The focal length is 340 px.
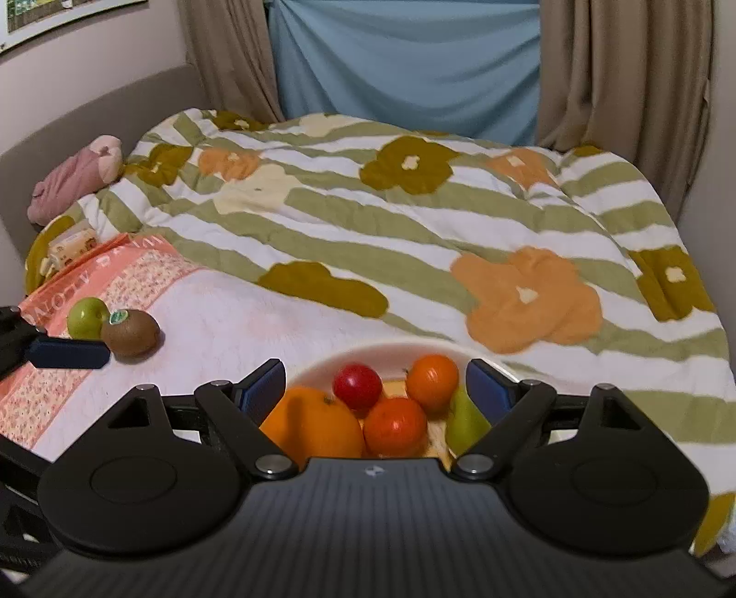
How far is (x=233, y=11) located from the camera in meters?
1.00

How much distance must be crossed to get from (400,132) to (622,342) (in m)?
0.81

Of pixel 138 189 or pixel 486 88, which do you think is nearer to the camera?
pixel 138 189

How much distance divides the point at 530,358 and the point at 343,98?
1.32 m

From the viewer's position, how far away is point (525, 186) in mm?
803

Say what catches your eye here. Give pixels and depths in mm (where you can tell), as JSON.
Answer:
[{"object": "striped flowered quilt", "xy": [414, 239], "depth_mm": 653}, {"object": "small carton", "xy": [74, 244]}, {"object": "pink plush toy", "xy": [74, 180]}, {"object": "brown kiwi", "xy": [130, 339], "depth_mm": 248}, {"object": "green apple", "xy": [88, 318], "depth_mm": 249}, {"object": "green pear", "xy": [465, 423], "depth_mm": 169}]

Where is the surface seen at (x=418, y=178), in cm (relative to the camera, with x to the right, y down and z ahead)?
(10.5, -24.9, 77.5)

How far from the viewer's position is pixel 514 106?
3.621ft

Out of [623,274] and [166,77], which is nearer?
[623,274]

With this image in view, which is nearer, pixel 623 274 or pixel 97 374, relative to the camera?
pixel 97 374

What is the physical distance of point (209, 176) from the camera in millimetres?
920

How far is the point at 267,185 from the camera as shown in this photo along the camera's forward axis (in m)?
0.86

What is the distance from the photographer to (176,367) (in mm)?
256

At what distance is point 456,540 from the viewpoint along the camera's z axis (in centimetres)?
3.7

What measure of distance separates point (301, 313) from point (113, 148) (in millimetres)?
1031

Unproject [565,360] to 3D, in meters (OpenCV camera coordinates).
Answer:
(0.286, 0.113, 0.448)

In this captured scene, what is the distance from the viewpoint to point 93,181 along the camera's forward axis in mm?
770

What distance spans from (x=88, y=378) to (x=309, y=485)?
33.7 centimetres
